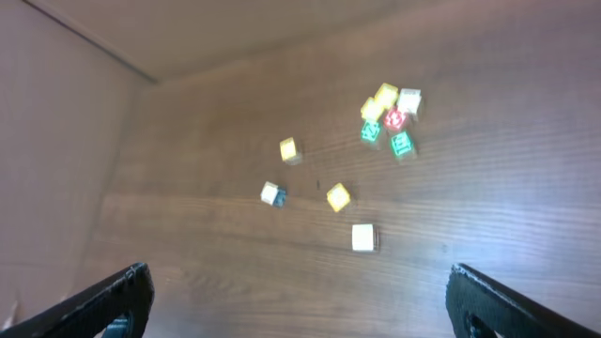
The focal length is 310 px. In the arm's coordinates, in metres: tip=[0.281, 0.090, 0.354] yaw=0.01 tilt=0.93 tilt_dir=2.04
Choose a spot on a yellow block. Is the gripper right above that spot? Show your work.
Yellow block: pixel (339, 196)
Spot straight below the gripper: (443, 286)
Gap right in the picture ≈ -0.128 m
Gap up in the picture ≈ 0.130 m
Picture right, in the arm's axes = (cos(yaw), sin(yaw)) = (cos(0.01), sin(0.01)) = (1.000, 0.010)
Picture up, in the arm's axes = (-sin(yaw), cos(yaw)) = (-0.010, 1.000)
Move = gap right · picture right + gap up · picture up = -0.128 · (1.000, 0.010) + 0.130 · (-0.010, 1.000) = (-0.129, 0.129) m
New position = tip + move = (0.281, 0.090) + (-0.129, 0.129) = (0.152, 0.219) m
Distance to move = √((-0.129)² + 0.129²) = 0.182 m
Lined up (within 0.02 m)? 0.182 ≥ 0.02, so no
